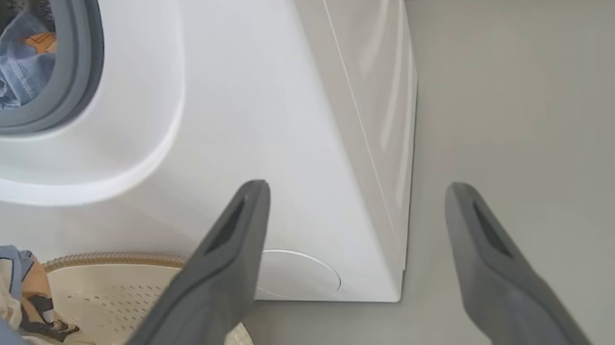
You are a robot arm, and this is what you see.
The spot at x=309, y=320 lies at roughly 19.7 inches from the camera.
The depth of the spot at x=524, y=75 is 25.4 inches.
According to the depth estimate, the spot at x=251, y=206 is 3.6 inches from the camera.
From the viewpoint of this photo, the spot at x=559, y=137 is 21.5 inches away.
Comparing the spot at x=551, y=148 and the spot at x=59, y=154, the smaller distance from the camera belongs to the spot at x=59, y=154.
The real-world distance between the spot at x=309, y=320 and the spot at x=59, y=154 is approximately 11.8 inches.
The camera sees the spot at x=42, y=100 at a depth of 14.6 inches.
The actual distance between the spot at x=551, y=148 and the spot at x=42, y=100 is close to 21.8 inches.
